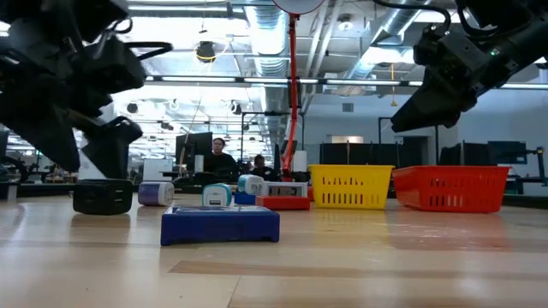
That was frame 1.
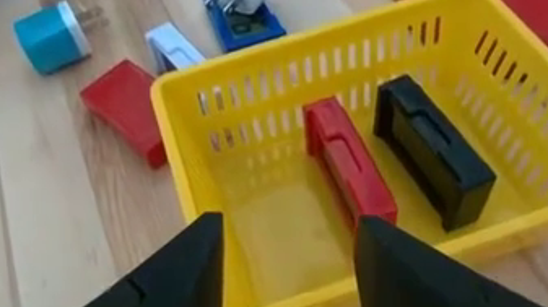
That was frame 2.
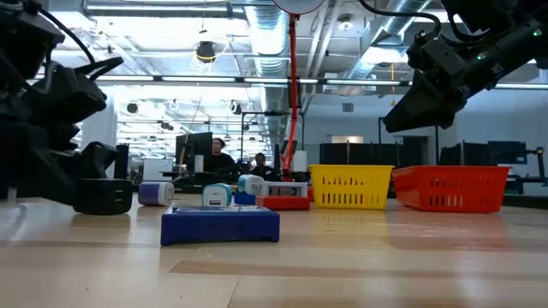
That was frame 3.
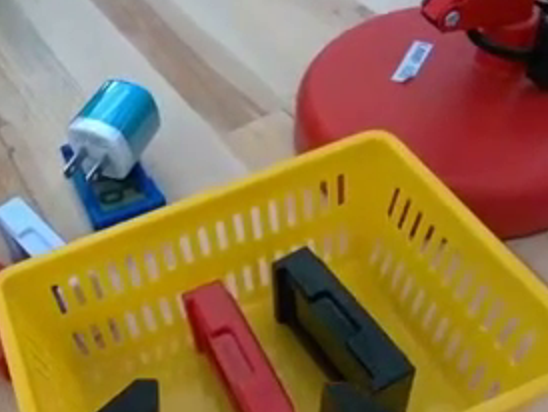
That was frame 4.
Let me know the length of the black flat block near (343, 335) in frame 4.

6.5 centimetres

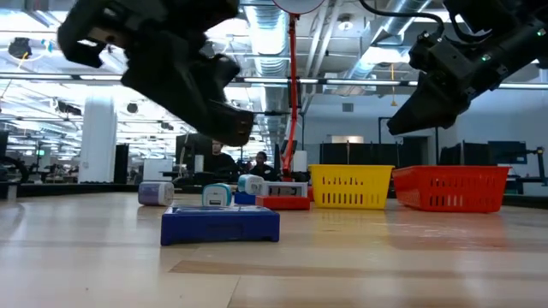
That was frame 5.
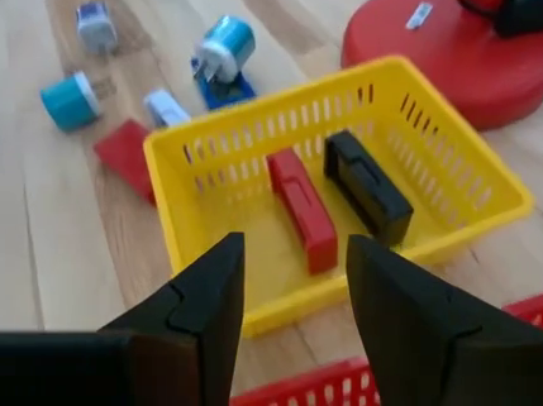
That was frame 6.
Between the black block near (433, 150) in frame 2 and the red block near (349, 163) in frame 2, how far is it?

3.4 centimetres

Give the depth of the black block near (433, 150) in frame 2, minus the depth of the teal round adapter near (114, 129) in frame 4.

-7.6 centimetres

